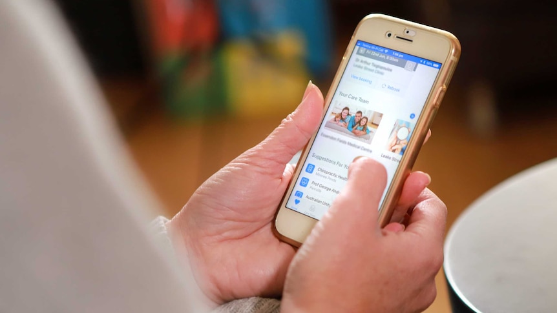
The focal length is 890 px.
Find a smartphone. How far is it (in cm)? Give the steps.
Location: (371, 117)
Opposite edges: (290, 242), (430, 28)
Apparent size = √((430 − 290)² + (242 − 28)²) = 256 px
Actual size ≈ 14.6 cm
Distance = focal length × actual size / apparent size = 890 × 14.6 / 256 = 50.8 cm
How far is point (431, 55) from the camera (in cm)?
49.4
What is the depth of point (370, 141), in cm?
50.0
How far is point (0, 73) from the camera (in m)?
0.28
